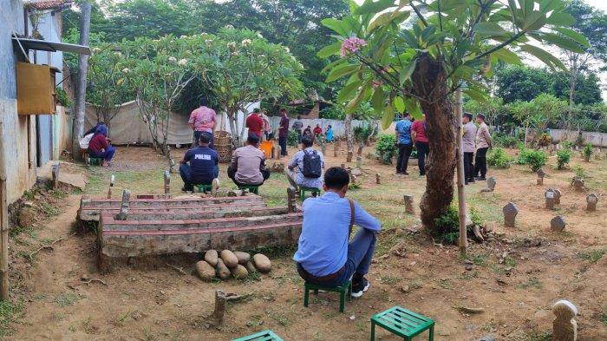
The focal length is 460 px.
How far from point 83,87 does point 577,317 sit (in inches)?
475

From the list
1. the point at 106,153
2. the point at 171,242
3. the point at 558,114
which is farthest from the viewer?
the point at 558,114

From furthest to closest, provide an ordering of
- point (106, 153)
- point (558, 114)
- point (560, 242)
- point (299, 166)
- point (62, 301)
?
point (558, 114) > point (106, 153) > point (299, 166) > point (560, 242) > point (62, 301)

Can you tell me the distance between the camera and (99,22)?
72.7ft

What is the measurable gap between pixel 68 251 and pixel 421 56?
3859 mm

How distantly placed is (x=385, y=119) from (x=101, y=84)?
11.6 m

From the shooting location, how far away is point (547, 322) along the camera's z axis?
3.31m

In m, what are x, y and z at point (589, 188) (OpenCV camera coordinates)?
(5.73, 0.37, 9.16)

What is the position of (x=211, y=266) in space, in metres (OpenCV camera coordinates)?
(-0.86, 0.90, 4.27)

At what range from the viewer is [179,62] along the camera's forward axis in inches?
442

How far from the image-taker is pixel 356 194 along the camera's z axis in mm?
8586

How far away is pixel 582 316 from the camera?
3.33 m

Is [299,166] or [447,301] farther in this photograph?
[299,166]

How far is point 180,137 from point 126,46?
15.3 ft

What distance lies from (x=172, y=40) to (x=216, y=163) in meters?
6.14

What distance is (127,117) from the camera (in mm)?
15797

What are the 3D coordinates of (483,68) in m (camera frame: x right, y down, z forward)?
(1.60, -0.90, 4.05)

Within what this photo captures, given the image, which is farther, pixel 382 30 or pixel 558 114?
pixel 558 114

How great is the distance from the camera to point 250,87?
11539mm

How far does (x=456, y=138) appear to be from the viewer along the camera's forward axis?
15.1 feet

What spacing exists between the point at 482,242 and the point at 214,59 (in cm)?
810

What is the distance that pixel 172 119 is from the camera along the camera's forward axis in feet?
53.1
